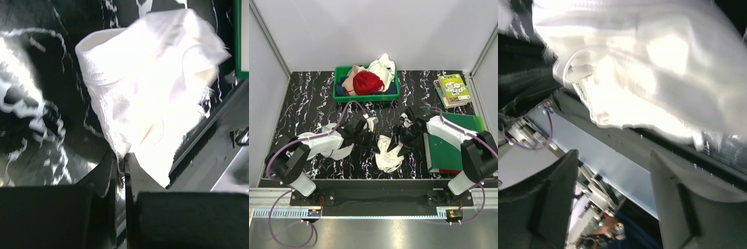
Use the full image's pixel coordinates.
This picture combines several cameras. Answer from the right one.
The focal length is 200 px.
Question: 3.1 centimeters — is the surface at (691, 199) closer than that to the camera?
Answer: No

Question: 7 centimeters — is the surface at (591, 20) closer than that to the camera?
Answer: No

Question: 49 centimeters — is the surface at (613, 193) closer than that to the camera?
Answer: No

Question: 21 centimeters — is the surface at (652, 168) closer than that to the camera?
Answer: Yes

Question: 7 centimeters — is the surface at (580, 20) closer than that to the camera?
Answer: No

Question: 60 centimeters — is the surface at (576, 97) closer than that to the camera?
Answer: Yes

